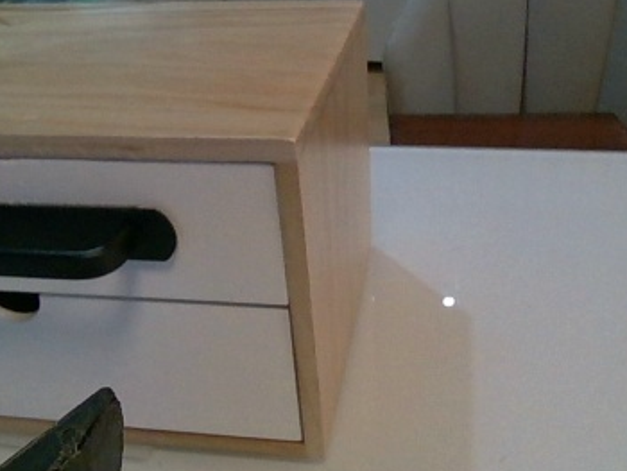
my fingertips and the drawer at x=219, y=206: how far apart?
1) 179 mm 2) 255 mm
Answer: 2) 255 mm
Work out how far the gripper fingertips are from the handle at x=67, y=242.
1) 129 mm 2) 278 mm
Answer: 2) 278 mm
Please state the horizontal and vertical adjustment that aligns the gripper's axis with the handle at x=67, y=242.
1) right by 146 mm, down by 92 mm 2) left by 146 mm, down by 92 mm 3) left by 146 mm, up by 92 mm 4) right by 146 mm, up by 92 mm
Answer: 2) left by 146 mm, down by 92 mm
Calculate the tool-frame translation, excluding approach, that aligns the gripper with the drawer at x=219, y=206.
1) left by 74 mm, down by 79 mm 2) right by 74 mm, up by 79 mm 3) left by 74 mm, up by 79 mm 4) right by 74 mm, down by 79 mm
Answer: 1) left by 74 mm, down by 79 mm
